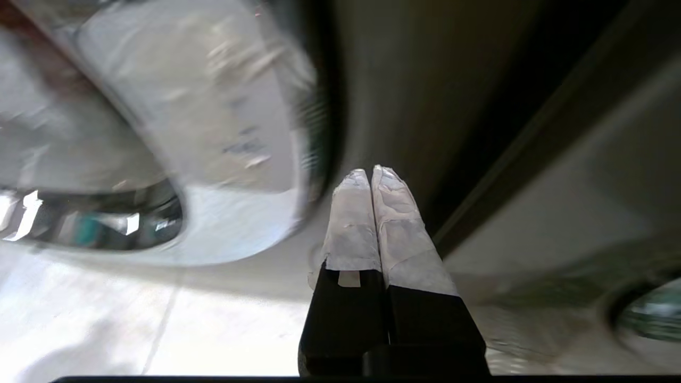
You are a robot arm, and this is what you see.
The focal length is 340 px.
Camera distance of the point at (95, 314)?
about 625 millimeters

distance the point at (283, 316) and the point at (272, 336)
about 39 millimeters

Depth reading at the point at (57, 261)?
about 666 millimeters

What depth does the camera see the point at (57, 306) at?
about 631 millimeters

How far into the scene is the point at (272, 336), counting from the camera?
about 608 millimeters

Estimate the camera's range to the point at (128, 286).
about 646 millimeters

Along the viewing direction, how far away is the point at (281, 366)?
about 590 millimeters

